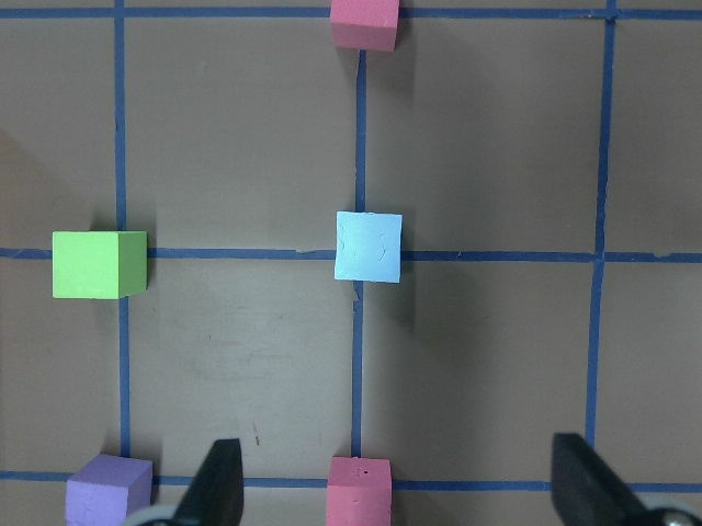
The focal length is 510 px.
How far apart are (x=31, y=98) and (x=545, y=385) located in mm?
593

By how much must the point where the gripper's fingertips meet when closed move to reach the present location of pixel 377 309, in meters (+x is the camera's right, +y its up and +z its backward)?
(0.012, 0.012, -0.355)

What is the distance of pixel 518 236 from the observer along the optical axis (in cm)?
50.8

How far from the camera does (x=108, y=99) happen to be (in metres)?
0.51

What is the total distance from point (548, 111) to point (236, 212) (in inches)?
12.79

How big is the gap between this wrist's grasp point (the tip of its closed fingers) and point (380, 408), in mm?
373

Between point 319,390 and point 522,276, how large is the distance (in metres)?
0.24

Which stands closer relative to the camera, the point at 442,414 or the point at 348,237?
the point at 348,237

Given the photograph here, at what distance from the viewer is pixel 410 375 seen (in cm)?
51.9

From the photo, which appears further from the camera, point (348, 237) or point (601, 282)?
point (601, 282)

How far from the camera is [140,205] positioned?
0.51 metres

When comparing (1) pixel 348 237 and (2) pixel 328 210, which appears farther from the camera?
(2) pixel 328 210

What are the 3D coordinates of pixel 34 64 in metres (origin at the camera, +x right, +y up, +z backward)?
(-0.318, 0.200, -0.504)

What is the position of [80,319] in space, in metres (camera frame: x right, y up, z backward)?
(-0.280, -0.056, -0.521)

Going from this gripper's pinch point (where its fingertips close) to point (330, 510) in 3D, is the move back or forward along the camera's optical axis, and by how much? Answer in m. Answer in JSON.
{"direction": "forward", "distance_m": 0.306}

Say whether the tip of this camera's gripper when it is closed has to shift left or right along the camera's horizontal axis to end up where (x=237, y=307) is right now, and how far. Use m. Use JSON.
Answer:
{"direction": "left", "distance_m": 0.131}

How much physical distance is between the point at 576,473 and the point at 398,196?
1.303 ft

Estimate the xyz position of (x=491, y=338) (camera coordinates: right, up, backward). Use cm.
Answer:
(14.0, -7.4, -51.5)

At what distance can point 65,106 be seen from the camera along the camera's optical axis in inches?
19.93

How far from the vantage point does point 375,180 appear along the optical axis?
0.51 metres

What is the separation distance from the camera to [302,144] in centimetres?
50.5

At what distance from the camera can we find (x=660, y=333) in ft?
1.68

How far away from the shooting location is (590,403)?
518 mm

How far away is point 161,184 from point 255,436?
274 mm

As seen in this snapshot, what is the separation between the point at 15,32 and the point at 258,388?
0.43 metres
